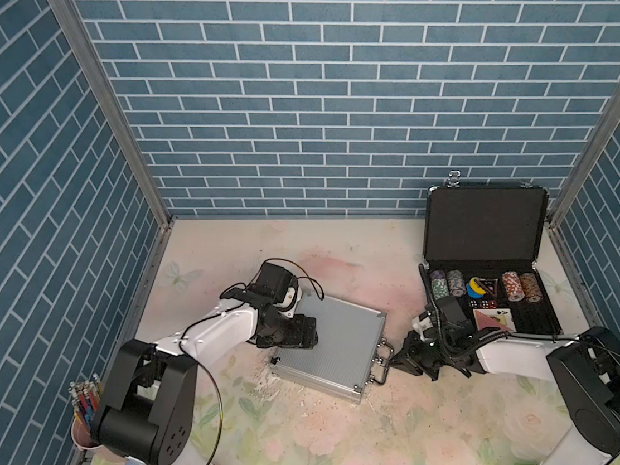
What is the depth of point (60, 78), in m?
0.819
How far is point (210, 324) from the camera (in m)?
0.570
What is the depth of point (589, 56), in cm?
90.6
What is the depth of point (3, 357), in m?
0.675
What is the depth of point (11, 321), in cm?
69.5
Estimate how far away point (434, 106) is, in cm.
99.4
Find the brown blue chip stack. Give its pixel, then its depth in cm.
(532, 291), 102.2 cm
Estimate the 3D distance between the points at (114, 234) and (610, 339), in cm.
104.5
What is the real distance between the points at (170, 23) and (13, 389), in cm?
74.7
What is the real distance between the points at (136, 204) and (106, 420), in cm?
81.1
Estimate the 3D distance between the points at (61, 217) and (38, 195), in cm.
7.2
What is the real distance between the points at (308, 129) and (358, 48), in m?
0.233
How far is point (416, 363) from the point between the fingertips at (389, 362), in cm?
10.2
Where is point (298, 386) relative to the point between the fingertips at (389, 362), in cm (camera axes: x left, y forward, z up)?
20.4, -2.0, -4.6
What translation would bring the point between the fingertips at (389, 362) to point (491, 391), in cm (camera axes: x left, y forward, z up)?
-22.3, -2.0, -5.8
